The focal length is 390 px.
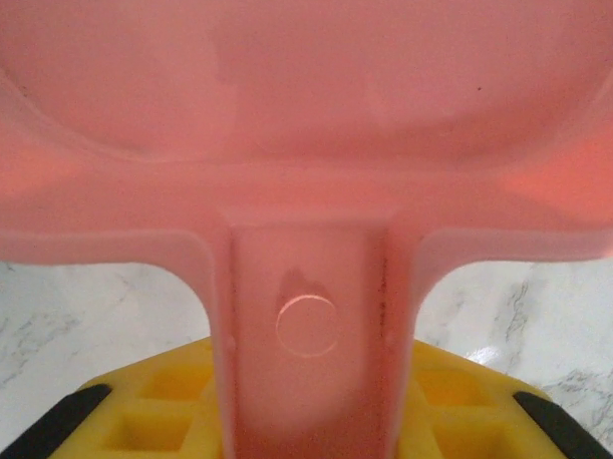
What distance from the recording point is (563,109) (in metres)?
0.071

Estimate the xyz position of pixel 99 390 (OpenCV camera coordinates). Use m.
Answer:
(-0.032, 0.025, 0.061)

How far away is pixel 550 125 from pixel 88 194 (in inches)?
3.19

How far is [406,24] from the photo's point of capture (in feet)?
0.226

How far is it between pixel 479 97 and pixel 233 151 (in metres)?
0.047

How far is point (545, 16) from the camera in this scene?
0.068 meters

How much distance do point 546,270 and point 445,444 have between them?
27.3cm

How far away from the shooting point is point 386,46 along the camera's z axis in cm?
7.0

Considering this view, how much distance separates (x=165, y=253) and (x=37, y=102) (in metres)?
0.045

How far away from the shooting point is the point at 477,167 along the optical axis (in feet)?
0.234

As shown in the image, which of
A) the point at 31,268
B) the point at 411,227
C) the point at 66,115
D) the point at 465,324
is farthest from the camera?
the point at 465,324

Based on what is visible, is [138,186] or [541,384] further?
[541,384]

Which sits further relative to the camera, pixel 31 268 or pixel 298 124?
pixel 31 268

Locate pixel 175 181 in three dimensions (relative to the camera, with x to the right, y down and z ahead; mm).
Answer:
(-22, -8, 66)

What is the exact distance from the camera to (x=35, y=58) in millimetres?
69

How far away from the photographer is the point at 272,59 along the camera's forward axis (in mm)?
70

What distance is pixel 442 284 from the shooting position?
0.268m

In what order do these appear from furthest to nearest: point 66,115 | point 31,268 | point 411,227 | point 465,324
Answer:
point 465,324 > point 31,268 > point 66,115 > point 411,227

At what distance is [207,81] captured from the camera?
7.1cm

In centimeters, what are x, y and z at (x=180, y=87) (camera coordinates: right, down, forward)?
(-2.3, -2.6, 7.1)

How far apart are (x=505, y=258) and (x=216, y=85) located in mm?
56

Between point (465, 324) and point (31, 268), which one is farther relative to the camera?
point (465, 324)
